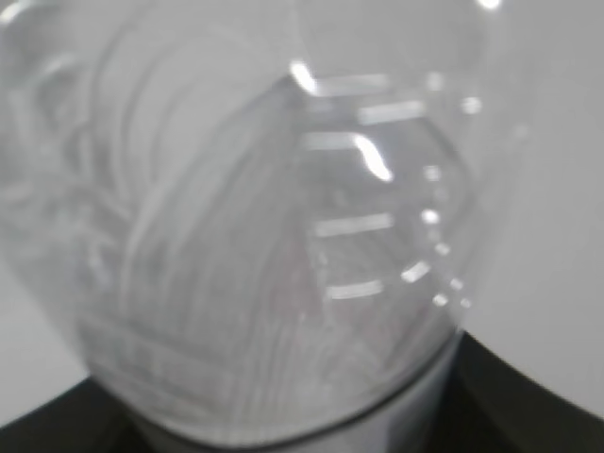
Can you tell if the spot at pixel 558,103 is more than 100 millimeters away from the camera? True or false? true
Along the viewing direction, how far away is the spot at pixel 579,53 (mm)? Estimated at 326 millimeters.
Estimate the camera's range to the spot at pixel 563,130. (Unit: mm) Roughly 299 millimeters from the viewpoint.
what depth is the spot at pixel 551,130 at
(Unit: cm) Roughly 29.9 centimeters from the viewpoint.
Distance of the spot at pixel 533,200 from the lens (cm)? That's 27.8 centimeters.
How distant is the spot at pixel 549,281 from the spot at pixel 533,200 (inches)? 2.0 inches or so.
